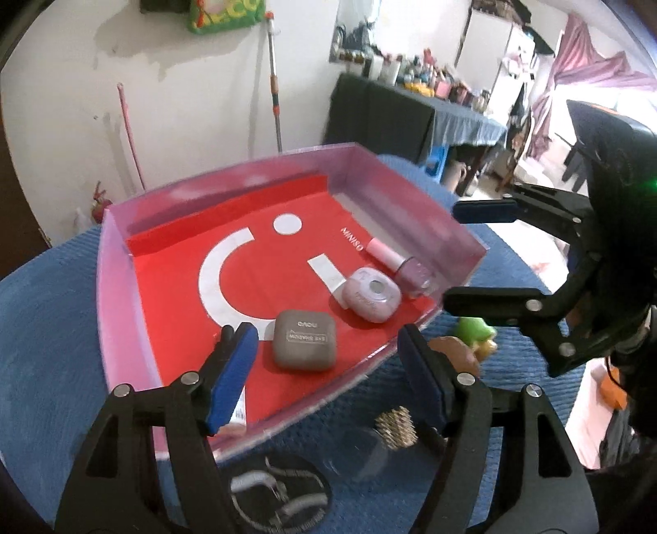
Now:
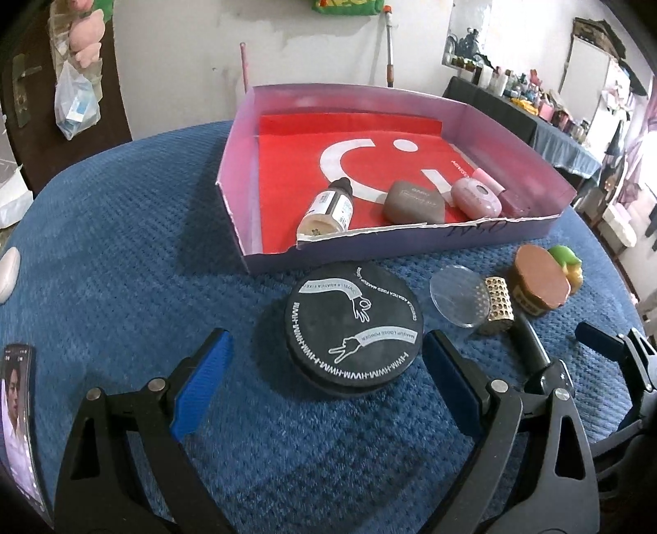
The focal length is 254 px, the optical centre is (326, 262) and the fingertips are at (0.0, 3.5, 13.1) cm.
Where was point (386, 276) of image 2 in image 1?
[290, 460]
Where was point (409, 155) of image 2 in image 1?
[292, 240]
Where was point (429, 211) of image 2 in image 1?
[319, 352]
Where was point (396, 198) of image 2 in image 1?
[284, 346]
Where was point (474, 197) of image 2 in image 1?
[367, 303]
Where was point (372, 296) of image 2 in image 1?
[284, 479]
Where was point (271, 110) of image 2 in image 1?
[138, 222]
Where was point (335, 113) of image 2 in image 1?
[204, 210]
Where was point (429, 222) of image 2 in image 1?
[320, 370]
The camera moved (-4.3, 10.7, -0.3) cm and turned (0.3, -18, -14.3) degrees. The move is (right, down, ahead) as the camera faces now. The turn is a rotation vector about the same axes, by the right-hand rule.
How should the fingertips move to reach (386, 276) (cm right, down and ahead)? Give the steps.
Same point in image 1: (290, 460)
Lens distortion: too large to triangulate
Depth ≈ 12.4 cm
Right of the camera = (x - centre x) · depth / focal length = (386 - 326) · 12.4 / 254 = 2.9 cm
Down from the camera = (y - centre y) · depth / focal length = (276 - 262) · 12.4 / 254 = 0.7 cm
From the fingertips = (right, down, depth) - fingertips = (2.9, 0.7, 12.4) - (0.0, 3.5, 13.1) = (2.9, -2.8, -0.7) cm
Between the fingers? no
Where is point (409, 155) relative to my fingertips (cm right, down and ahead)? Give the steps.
Same point in image 1: (292, 240)
Lens distortion: too large to triangulate
Depth ≈ 27.0 cm
Right of the camera ≈ 9.8 cm
Down from the camera ≈ -12.6 cm
From the fingertips = (right, down, depth) - fingertips = (9.8, -12.6, 27.0) - (0.0, 3.5, 13.1) = (9.8, -16.1, 13.9) cm
Between the fingers? no
